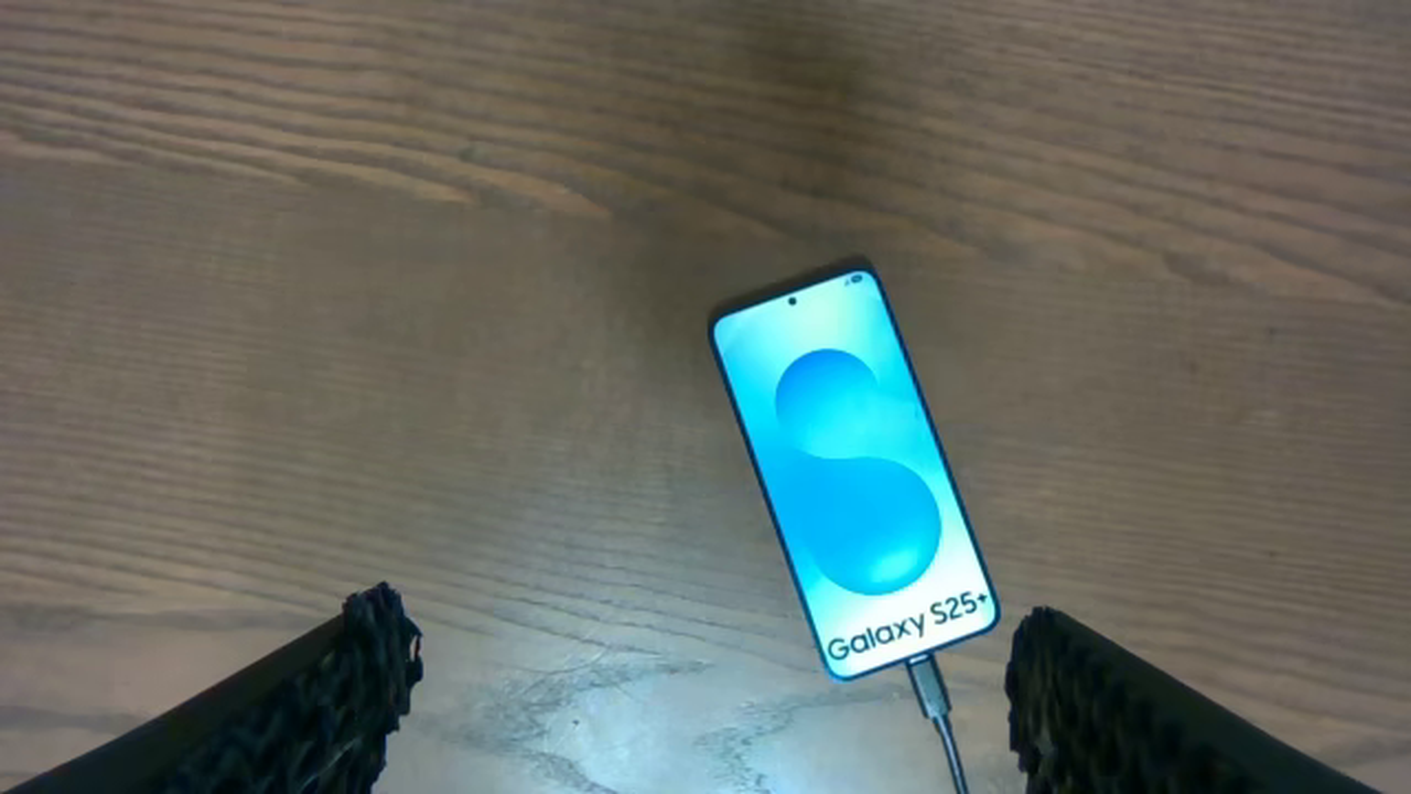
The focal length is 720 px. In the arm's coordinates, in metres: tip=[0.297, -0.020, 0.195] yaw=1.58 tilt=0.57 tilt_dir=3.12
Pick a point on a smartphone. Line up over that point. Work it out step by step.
Smartphone: pixel (874, 530)
Going straight down, the gripper lands at: (698, 534)
Error right in the picture ≈ 0.070 m
Error up in the picture ≈ 0.003 m
Picture right, in the arm's axes = (cos(yaw), sin(yaw)) = (cos(1.58), sin(1.58)) = (-0.009, 1.000)
Picture up, in the arm's axes = (-sin(yaw), cos(yaw)) = (-1.000, -0.009)
Move = error right × picture right + error up × picture up = 0.070 × (-0.009, 1.000) + 0.003 × (-1.000, -0.009) = (-0.004, 0.070) m
Target = tip + move = (0.297, -0.020) + (-0.004, 0.070) = (0.293, 0.050) m
Distance to move = √((-0.004)² + 0.070²) = 0.070 m
Already lined up (within 0.02 m)? 0.070 ≥ 0.02, so no
